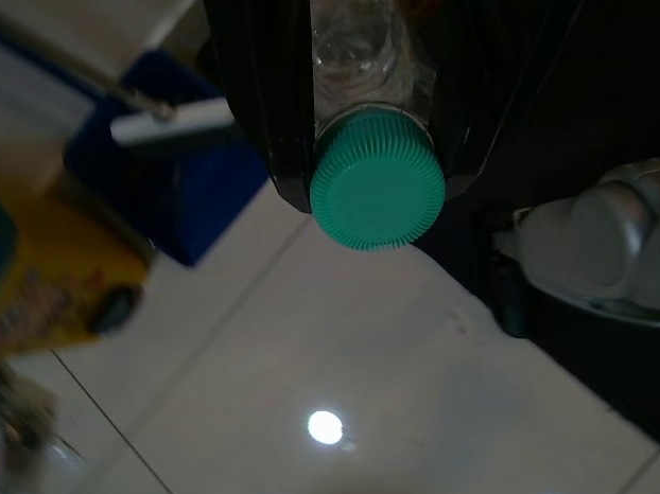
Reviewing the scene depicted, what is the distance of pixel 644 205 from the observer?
23.1 cm

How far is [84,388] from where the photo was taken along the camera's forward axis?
0.603m

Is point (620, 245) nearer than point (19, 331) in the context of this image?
Yes

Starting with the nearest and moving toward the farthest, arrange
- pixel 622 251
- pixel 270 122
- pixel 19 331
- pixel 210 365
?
1. pixel 270 122
2. pixel 622 251
3. pixel 19 331
4. pixel 210 365

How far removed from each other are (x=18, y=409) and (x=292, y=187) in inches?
28.65

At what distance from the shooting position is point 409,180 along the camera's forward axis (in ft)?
0.264

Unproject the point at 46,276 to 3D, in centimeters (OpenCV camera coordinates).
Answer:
(-28.2, 2.9, 42.8)

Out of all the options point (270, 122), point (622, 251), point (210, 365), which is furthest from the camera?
point (210, 365)

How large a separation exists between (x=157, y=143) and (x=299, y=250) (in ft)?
0.748

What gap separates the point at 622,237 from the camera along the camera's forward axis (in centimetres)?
23.4

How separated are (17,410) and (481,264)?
2.180 feet

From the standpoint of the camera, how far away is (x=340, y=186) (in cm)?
8.1

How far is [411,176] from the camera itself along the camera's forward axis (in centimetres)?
8.0

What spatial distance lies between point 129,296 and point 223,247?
142mm

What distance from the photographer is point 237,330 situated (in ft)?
1.894

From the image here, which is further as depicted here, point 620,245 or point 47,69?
point 47,69

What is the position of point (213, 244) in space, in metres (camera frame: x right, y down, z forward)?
(-0.160, -0.004, 0.594)

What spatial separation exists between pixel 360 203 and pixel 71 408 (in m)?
0.678

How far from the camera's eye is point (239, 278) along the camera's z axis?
0.585m

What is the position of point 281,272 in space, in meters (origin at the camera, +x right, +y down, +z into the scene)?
(-0.064, 0.034, 0.574)

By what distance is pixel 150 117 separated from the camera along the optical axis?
20.48 inches

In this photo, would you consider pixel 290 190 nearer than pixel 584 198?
Yes

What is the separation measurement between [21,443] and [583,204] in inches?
29.27
